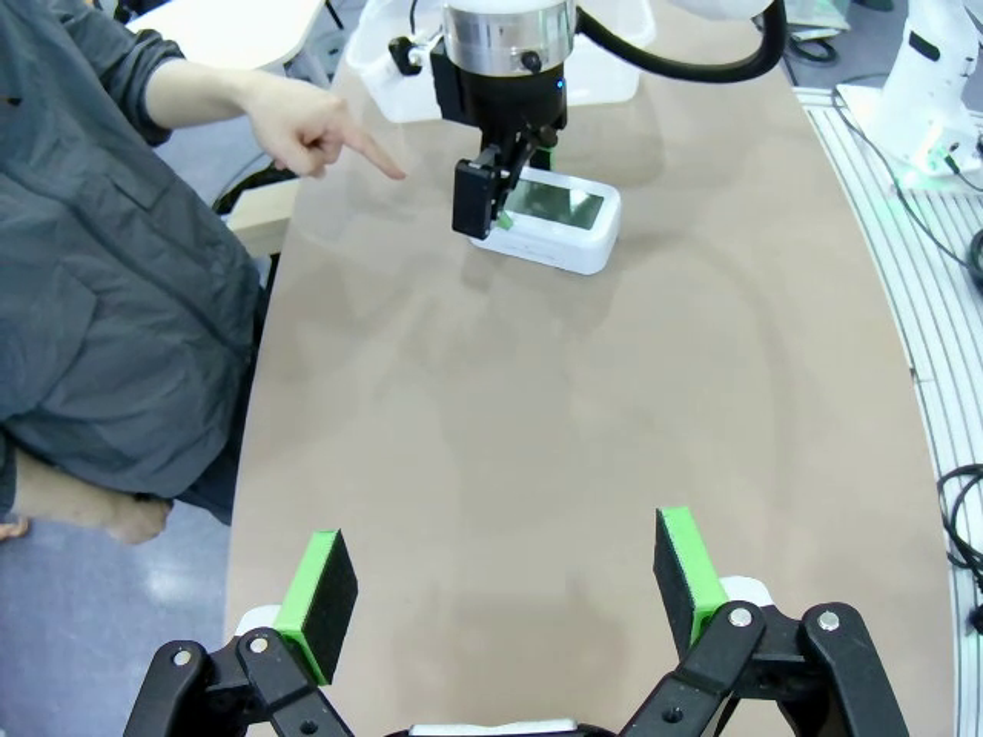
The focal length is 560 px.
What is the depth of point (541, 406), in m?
0.439
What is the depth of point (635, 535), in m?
0.388
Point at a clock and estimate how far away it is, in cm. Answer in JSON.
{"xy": [561, 224], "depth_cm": 45.3}
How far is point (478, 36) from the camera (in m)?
0.305
